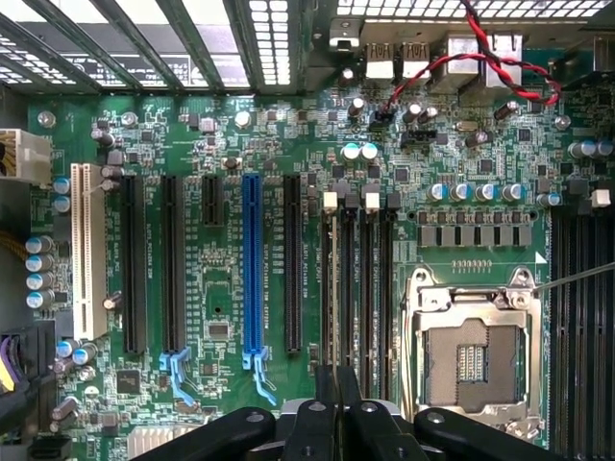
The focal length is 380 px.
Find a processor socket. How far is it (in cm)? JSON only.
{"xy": [473, 341], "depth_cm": 20.1}
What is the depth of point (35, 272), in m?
0.189
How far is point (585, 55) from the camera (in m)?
0.181
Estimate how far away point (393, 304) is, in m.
0.201
